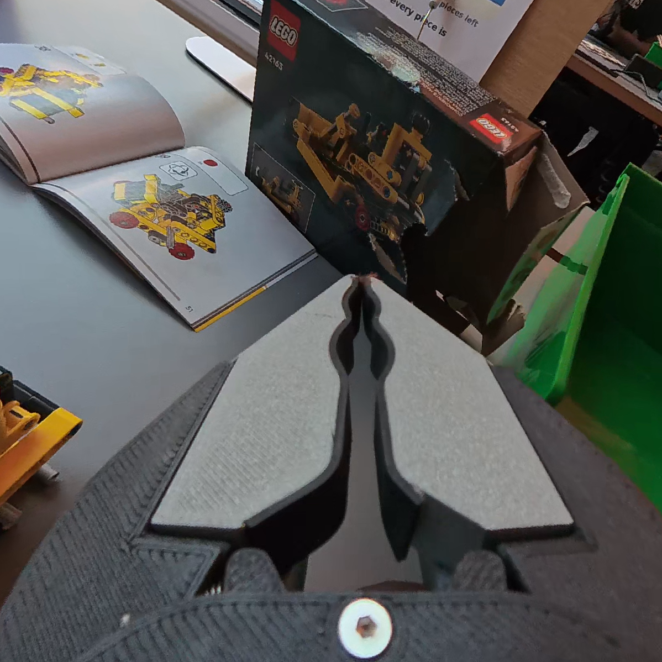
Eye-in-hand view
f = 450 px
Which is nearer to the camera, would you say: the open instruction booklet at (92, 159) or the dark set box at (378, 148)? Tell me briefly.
That's the dark set box.
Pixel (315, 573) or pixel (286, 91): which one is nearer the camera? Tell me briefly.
Pixel (315, 573) is nearer the lens.
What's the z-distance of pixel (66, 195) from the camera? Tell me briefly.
I'd estimate 22.7 centimeters.
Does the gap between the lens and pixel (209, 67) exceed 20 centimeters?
Yes.
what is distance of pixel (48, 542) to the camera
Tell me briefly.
The depth is 6.6 centimeters.
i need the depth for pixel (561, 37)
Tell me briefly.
I'd estimate 25.0 centimeters.
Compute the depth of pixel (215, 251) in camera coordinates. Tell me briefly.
24.6 centimeters from the camera.
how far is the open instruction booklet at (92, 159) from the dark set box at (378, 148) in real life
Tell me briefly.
I get 16.4 centimeters.
